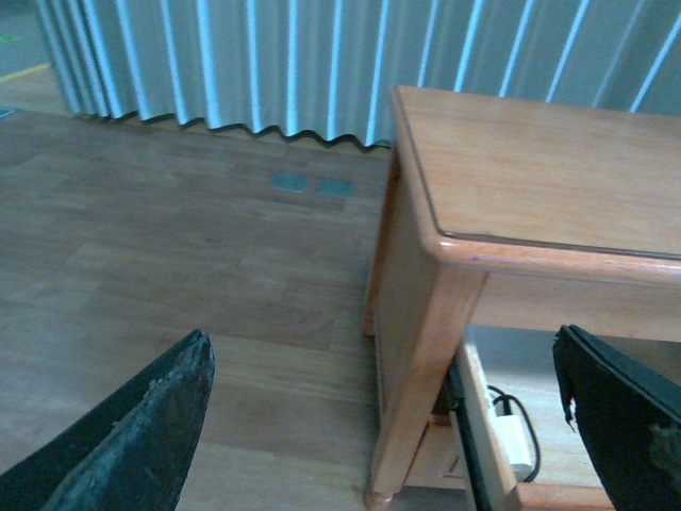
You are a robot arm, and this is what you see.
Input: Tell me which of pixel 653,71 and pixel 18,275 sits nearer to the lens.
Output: Pixel 18,275, by the look of it.
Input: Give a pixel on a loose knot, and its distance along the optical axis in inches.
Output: This image doesn't seem to have a loose knot in it.
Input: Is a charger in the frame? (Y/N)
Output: Y
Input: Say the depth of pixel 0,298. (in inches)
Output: Maybe 38.0 in.
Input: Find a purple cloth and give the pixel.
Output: I can't tell, because I don't see any purple cloth.
